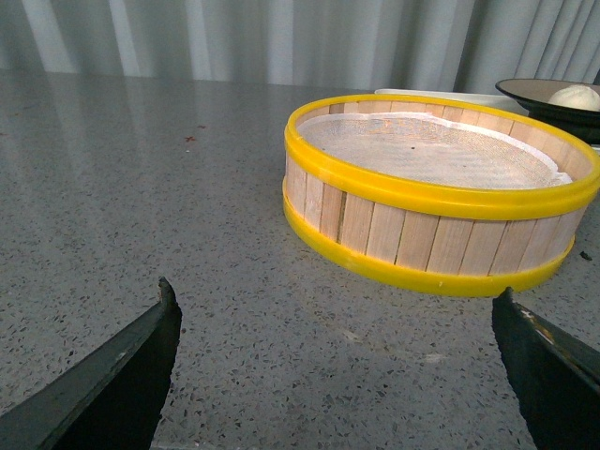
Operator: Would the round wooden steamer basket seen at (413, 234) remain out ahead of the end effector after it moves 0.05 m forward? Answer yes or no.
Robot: Yes
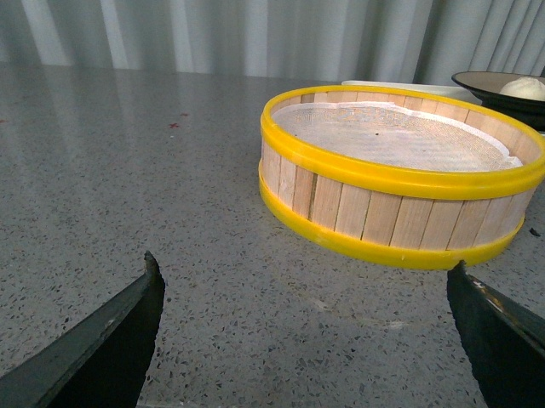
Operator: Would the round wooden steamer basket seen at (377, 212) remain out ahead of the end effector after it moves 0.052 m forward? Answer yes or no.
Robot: Yes
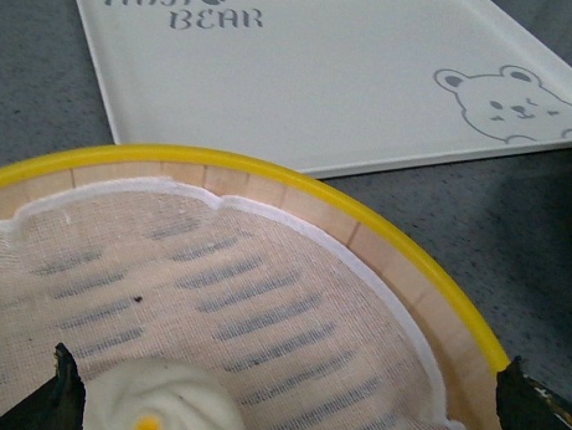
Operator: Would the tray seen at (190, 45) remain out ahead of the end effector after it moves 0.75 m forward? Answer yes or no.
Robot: No
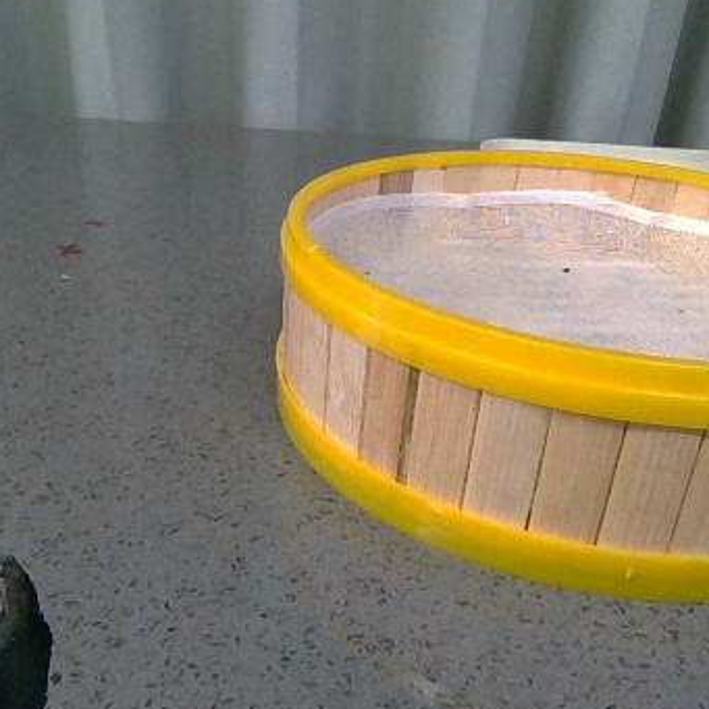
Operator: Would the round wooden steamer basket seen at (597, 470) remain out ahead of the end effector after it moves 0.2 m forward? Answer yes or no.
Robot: No
